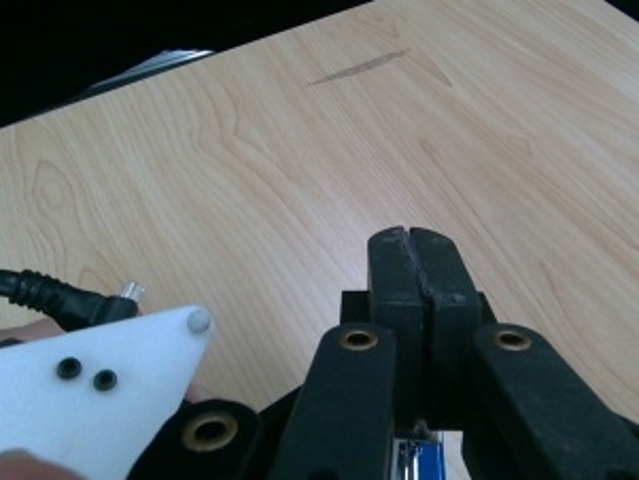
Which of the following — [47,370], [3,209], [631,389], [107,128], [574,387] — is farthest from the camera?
[107,128]

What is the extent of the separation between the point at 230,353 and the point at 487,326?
0.619 ft

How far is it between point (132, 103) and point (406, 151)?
0.204 meters

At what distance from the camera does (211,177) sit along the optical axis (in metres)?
0.309

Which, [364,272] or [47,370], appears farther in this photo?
[364,272]

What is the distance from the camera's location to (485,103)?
1.071ft

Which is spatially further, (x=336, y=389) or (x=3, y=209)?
(x=3, y=209)

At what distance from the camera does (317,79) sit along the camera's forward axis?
35.4 centimetres

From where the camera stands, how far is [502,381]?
61 millimetres

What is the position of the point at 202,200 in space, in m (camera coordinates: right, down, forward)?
(-0.072, -0.025, 0.299)

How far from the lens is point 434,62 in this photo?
35.5 centimetres

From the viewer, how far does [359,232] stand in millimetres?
275

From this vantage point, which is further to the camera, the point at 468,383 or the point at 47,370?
the point at 47,370

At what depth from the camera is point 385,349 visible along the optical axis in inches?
2.75

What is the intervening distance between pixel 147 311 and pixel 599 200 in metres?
0.276

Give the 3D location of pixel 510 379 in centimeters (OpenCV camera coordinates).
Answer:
(2.7, 1.9, 6.1)

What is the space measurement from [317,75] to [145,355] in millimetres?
293

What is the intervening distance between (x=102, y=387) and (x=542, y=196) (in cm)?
26.3

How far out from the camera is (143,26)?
1.666 feet

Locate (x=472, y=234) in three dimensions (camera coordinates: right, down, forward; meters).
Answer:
(0.092, -0.003, 0.267)

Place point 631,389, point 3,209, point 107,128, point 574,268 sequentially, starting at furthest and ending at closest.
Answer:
point 107,128 > point 3,209 > point 574,268 > point 631,389

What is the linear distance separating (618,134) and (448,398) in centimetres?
30.5

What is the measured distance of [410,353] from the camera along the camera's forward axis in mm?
80
